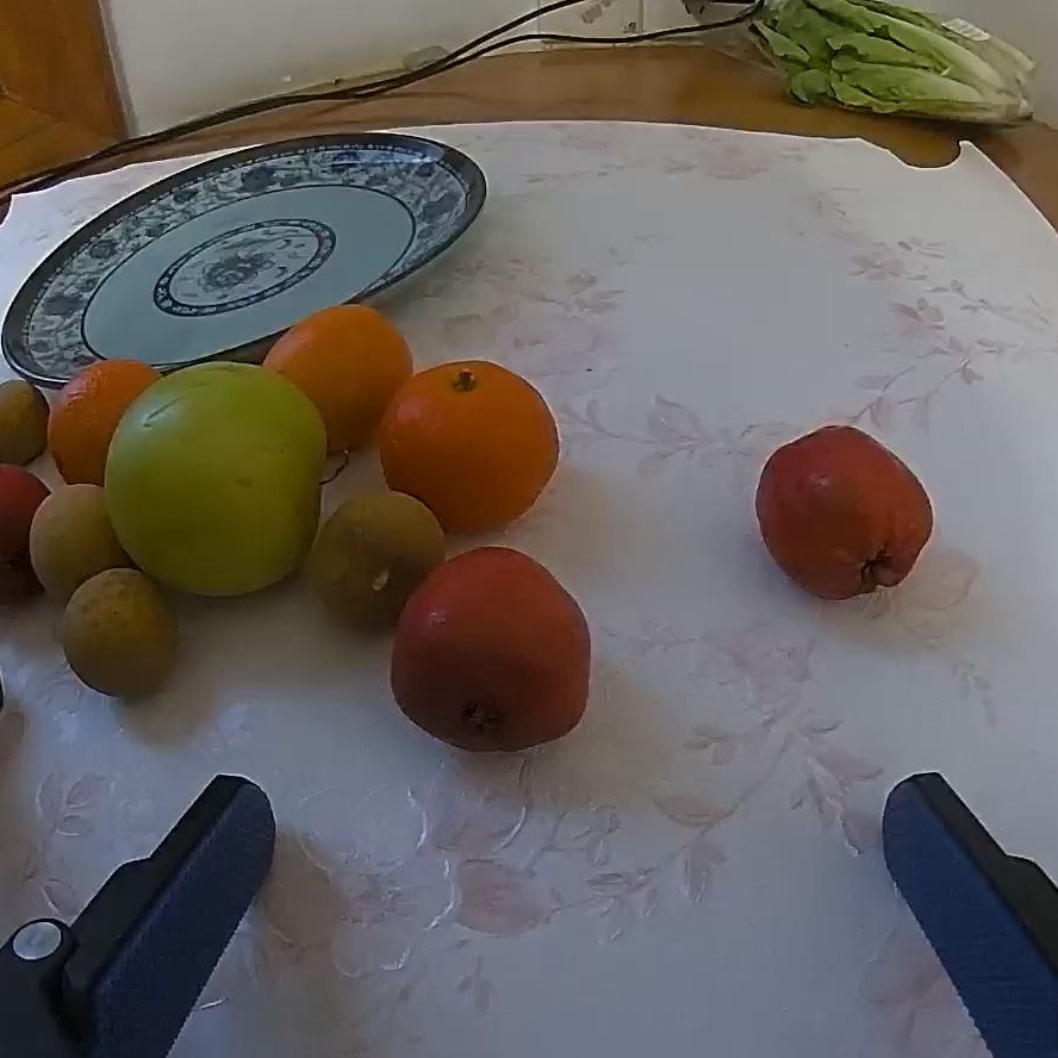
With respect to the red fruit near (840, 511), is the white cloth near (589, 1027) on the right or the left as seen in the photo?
left

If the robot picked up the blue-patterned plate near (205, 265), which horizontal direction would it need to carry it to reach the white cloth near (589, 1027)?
right

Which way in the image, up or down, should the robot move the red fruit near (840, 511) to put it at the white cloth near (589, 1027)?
down

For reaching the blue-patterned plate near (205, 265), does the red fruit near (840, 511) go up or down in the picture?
up

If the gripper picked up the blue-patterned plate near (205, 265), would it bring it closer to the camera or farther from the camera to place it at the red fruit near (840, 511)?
closer

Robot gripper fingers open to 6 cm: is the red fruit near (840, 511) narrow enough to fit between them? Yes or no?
Yes

